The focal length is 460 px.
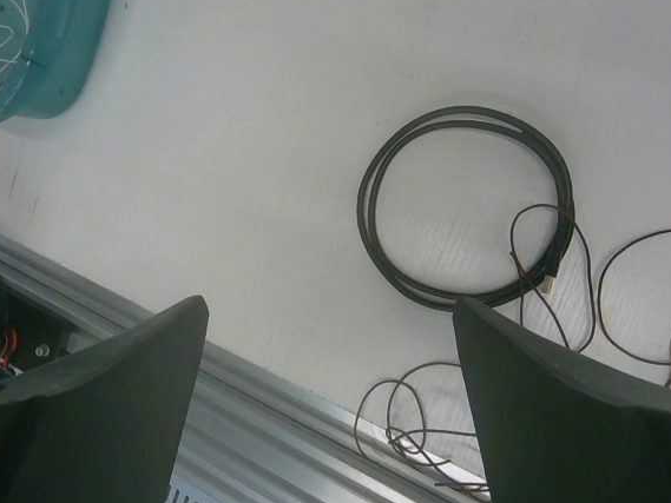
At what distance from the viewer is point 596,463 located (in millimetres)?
69

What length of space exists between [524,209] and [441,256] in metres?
0.07

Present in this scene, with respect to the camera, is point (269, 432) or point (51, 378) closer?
point (51, 378)

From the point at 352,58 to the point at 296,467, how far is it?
34.3cm

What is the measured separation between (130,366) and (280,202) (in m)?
0.31

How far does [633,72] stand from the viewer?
0.32m

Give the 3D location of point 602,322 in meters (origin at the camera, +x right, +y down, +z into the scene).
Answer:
(0.182, 0.048, 0.313)

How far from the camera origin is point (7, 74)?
50.4cm

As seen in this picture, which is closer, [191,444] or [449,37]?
[449,37]

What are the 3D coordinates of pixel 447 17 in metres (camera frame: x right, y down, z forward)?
(0.086, -0.181, 0.355)

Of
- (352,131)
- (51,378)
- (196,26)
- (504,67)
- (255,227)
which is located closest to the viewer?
(51,378)

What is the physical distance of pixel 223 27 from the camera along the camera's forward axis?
41.8cm

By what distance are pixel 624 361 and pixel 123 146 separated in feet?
1.52

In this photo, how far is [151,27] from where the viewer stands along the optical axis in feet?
1.46

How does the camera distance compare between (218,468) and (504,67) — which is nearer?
(504,67)

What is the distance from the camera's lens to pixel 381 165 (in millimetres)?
364

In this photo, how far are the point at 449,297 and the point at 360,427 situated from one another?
0.13 m

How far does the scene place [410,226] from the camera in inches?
14.13

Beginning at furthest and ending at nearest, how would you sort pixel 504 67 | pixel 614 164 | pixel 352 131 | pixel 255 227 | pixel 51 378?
pixel 255 227 > pixel 352 131 > pixel 504 67 > pixel 614 164 > pixel 51 378

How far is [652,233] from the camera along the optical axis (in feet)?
1.01

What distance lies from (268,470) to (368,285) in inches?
7.18

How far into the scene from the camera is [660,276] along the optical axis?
0.31 metres

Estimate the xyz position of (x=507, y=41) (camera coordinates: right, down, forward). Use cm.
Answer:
(12.7, -15.5, 34.1)
